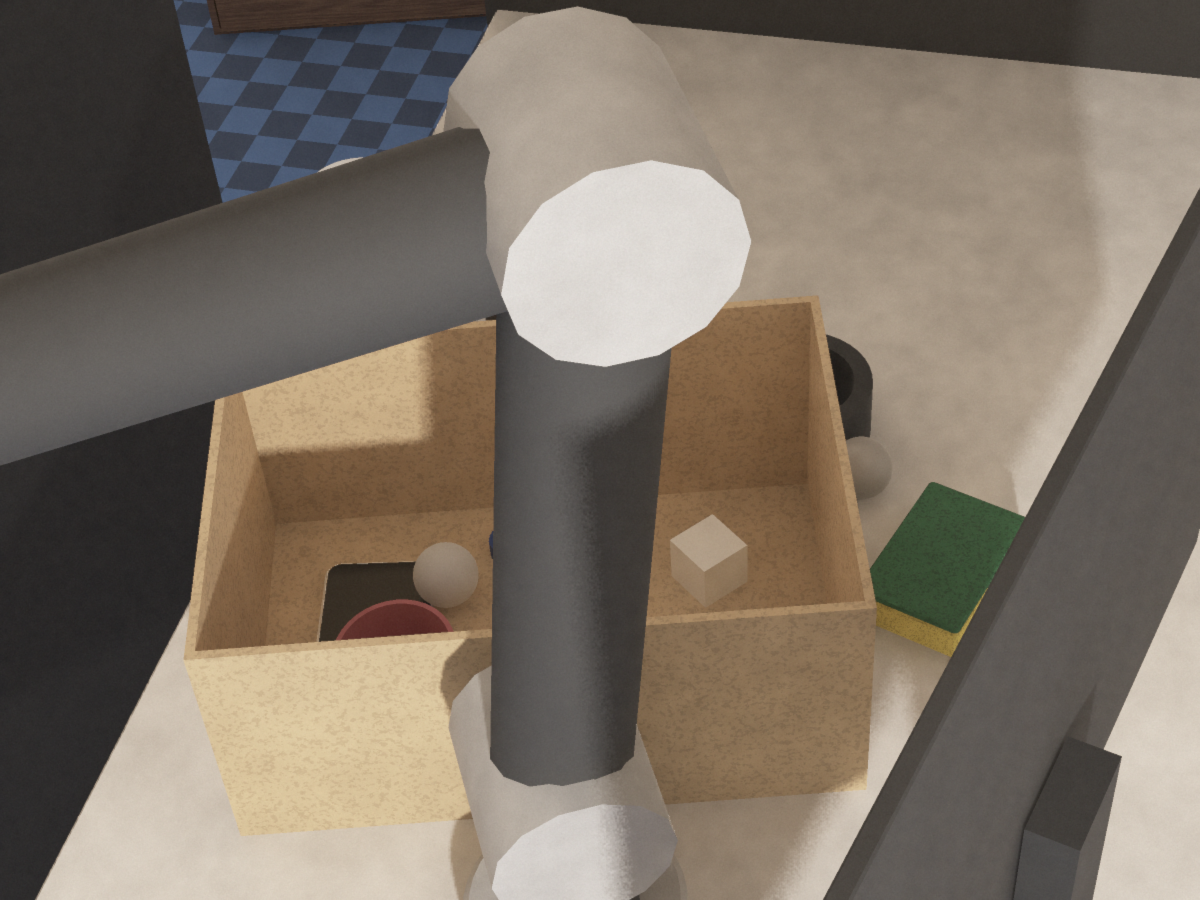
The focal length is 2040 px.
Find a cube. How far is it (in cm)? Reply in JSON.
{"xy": [709, 560], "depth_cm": 132.0}
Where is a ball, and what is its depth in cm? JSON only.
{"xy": [869, 466], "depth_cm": 137.2}
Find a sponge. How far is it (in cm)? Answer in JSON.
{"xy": [940, 566], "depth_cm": 131.5}
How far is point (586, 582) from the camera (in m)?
0.914
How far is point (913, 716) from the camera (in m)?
1.271
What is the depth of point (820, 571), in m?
1.355
